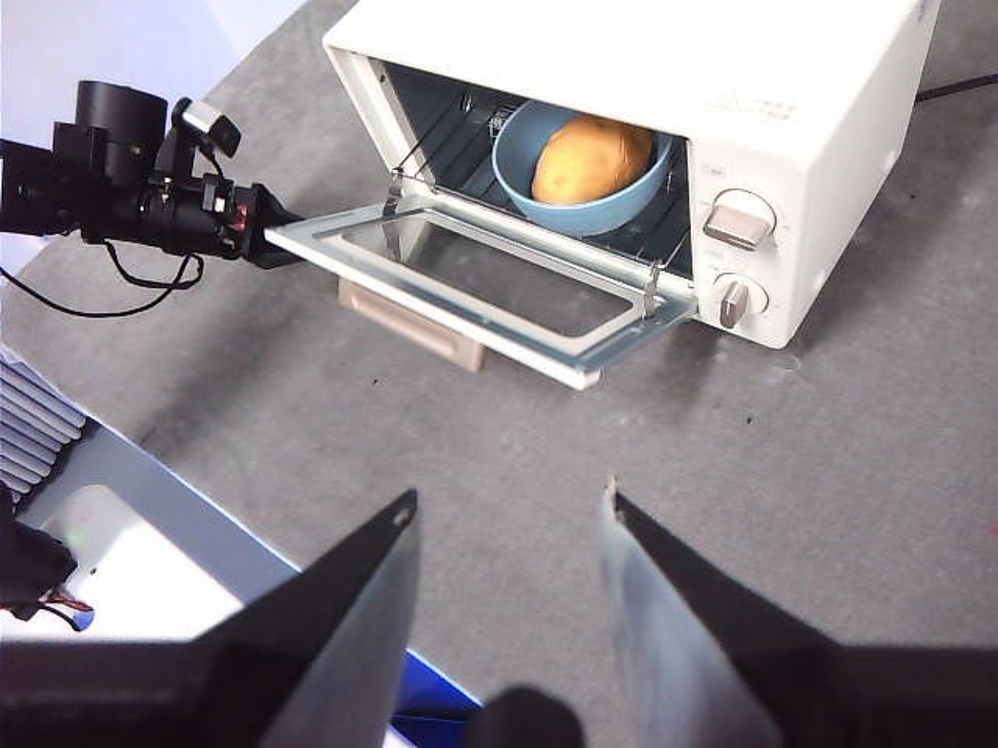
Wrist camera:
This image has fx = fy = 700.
Q: If the goal is clearance from the blue bowl @ (524, 133), is the correct sideways move for the gripper right or left?
A: left
Q: Which lateral direction should the end effector move to get clear of the cream-white oven @ (782, 100)?
A: left
Q: Can you tell me whether the gripper should move up or down in the image to get closer to the cream-white oven @ (782, 100)?
A: up
